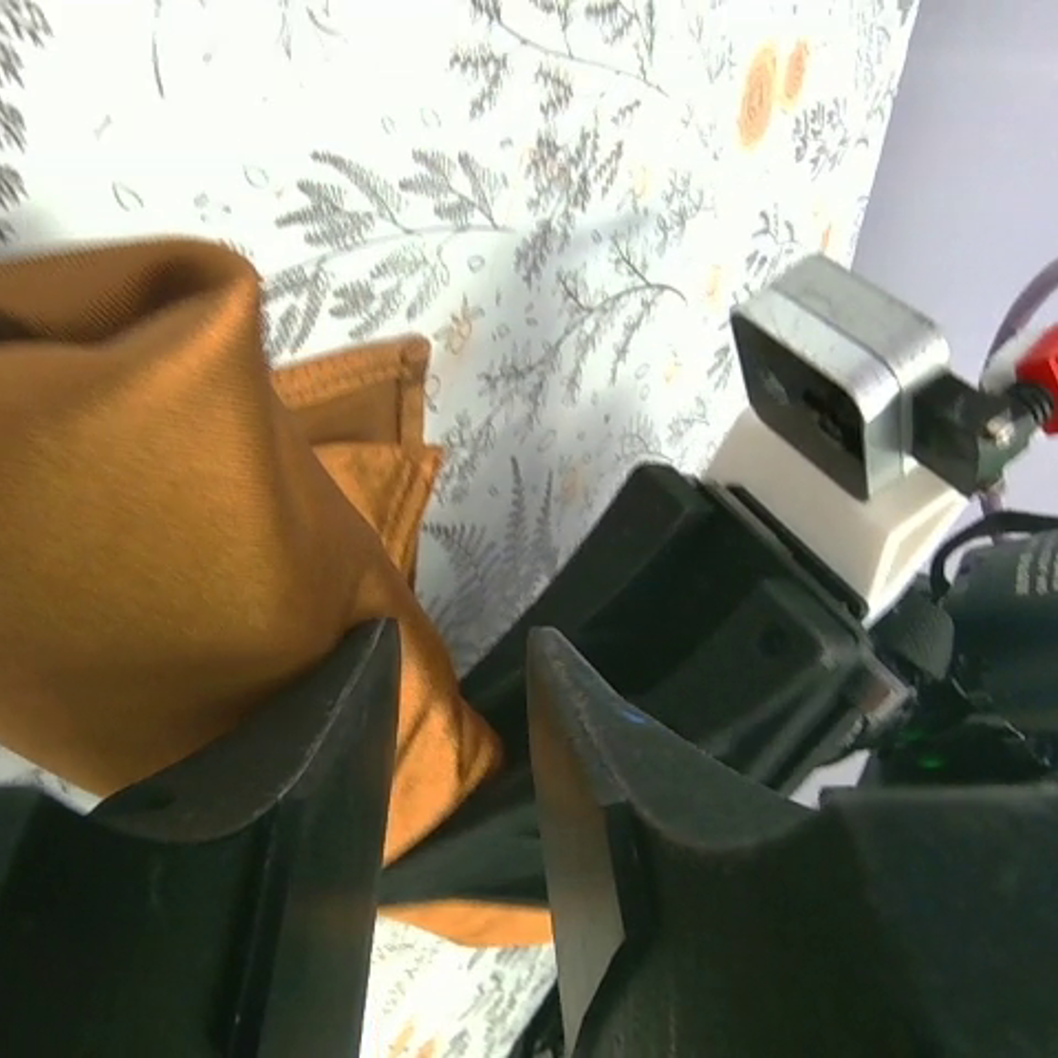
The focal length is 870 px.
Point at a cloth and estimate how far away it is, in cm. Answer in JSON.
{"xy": [67, 519], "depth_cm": 9.2}
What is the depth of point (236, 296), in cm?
11.3
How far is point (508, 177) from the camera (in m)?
0.200
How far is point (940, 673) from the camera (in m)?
0.237
